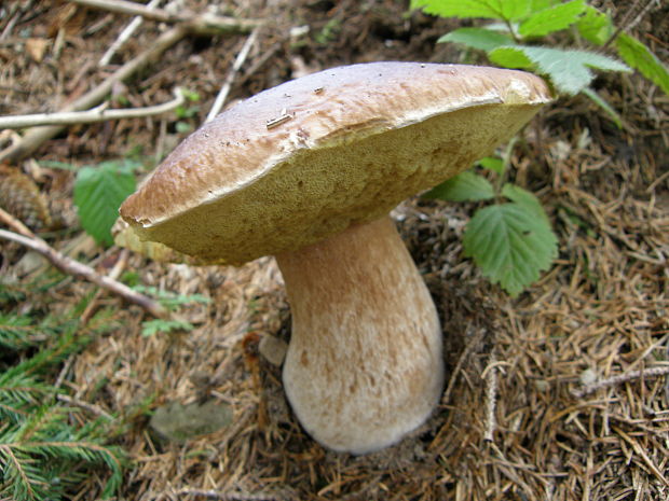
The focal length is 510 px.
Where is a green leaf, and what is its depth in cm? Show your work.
Position in the image: (557, 65)
Edges: (488, 54), (629, 70)
Apparent size = √((629 − 488)² + (70 − 54)²) = 142 px
Real size ≈ 5.7 cm
Depth = focal length × real size ÷ apparent size = 510 × 5.7 ÷ 142 = 20.5 cm
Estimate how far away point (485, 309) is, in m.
0.27
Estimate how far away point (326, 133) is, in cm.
15.2
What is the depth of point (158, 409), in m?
0.29
